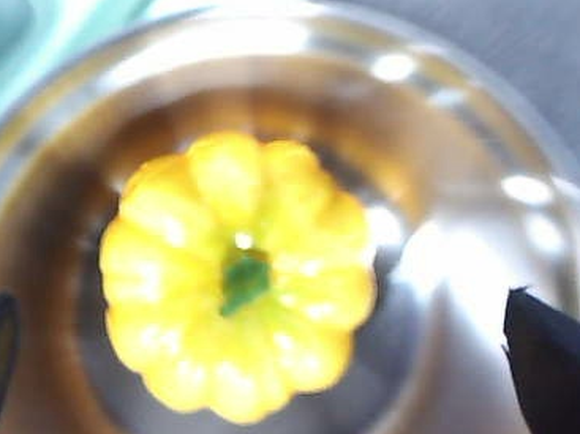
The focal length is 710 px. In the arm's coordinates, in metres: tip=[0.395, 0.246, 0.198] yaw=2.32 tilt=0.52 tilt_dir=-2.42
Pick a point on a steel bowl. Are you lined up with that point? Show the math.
Steel bowl: pixel (467, 185)
Where the gripper would land: (259, 293)
Gap right in the picture ≈ 0.048 m
Gap up in the picture ≈ 0.026 m
Picture right, in the arm's axes = (cos(yaw), sin(yaw)) = (cos(2.32), sin(2.32)) = (-0.681, 0.732)
Picture up, in the arm's axes = (-sin(yaw), cos(yaw)) = (-0.732, -0.681)
Move = gap right * picture right + gap up * picture up = 0.048 * (-0.681, 0.732) + 0.026 * (-0.732, -0.681) = (-0.052, 0.017) m
Target = tip + move = (0.395, 0.246) + (-0.052, 0.017) = (0.343, 0.263) m
Length of the move = sqrt((-0.052)^2 + 0.017^2) = 0.055 m
Lined up (within 0.02 m)? 0.055 >= 0.02, so no
